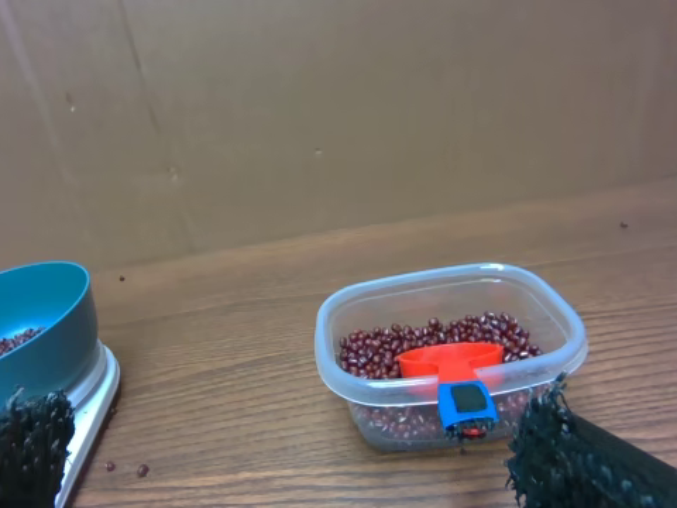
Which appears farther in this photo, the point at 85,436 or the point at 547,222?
the point at 547,222

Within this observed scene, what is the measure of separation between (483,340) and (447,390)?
13.1cm

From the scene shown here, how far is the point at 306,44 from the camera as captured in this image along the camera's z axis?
1.739 feet

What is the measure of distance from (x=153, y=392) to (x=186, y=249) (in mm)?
287

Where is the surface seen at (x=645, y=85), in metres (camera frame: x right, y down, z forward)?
(0.365, -0.201, 0.575)

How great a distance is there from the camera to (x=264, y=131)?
22.53 inches

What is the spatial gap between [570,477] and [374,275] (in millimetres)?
430

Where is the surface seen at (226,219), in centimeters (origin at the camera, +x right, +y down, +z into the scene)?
(-15.5, -4.8, 62.1)

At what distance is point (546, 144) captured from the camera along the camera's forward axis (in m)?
0.602

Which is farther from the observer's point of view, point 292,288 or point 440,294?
point 292,288

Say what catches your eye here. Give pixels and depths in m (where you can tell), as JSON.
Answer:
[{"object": "scale", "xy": [78, 411]}, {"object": "tub", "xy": [382, 385], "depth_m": 0.257}]

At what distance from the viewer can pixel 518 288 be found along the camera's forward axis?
338 mm

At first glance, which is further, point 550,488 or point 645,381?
point 645,381

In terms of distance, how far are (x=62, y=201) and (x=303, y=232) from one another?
1.095 feet

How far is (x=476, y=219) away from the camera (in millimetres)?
602

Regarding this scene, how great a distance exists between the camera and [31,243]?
616mm

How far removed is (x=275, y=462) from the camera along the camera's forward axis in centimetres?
30.9

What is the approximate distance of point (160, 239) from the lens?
62.7cm
